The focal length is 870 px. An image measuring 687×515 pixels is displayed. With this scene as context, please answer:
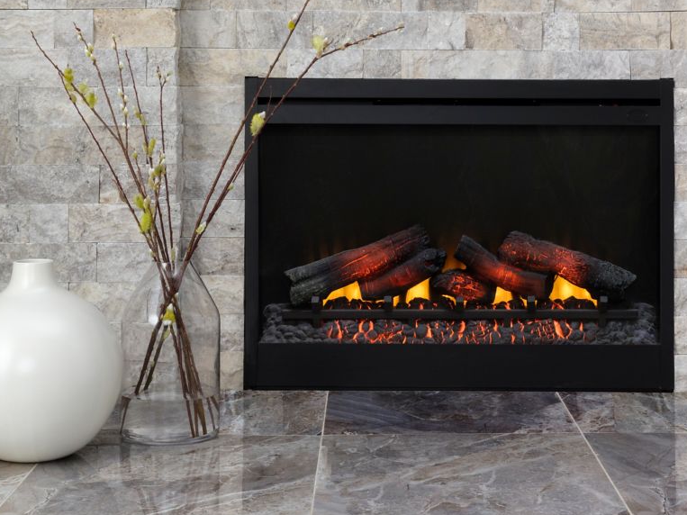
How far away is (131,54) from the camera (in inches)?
99.3

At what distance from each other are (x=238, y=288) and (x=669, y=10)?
1.55 metres

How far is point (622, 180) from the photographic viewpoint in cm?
269

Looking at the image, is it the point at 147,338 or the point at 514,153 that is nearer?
the point at 147,338

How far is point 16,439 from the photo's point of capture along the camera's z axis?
1927mm

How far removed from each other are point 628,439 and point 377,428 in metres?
0.63

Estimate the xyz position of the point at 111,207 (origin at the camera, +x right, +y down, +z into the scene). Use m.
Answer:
(-0.68, -0.15, 2.53)

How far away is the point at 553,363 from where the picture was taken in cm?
264

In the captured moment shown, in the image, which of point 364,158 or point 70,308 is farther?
point 364,158

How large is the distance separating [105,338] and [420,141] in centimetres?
116

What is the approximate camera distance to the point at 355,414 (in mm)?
2394

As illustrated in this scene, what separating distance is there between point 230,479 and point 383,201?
1.09 meters

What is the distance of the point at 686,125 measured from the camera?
2.64 meters

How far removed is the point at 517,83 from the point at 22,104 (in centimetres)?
146

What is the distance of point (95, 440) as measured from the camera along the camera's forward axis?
219 centimetres

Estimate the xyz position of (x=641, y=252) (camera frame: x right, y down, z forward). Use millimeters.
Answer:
(919, -15, 2698)

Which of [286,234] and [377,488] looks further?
[286,234]

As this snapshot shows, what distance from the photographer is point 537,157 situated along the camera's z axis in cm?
268

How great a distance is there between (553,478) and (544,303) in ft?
2.87

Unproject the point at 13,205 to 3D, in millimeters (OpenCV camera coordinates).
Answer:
(-963, -151, 2530)

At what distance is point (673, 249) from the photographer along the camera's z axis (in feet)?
8.69
